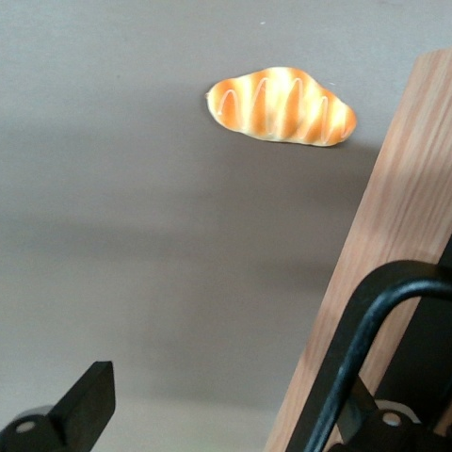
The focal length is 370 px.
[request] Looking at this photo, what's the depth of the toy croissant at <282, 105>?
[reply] 30.6 cm.
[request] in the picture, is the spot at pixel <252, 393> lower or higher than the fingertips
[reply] Lower.
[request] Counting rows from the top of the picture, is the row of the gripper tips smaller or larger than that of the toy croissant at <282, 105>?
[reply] Larger.
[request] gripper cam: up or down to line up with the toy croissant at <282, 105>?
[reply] Up.
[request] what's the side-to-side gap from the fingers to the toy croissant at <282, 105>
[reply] 4.3 cm to the right.
